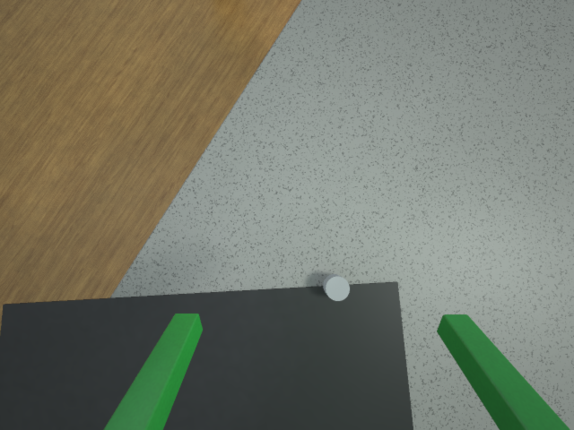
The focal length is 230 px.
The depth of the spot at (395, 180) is 23.8 cm.
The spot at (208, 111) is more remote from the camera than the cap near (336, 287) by 88.0 cm.
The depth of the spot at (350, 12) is 26.1 cm.
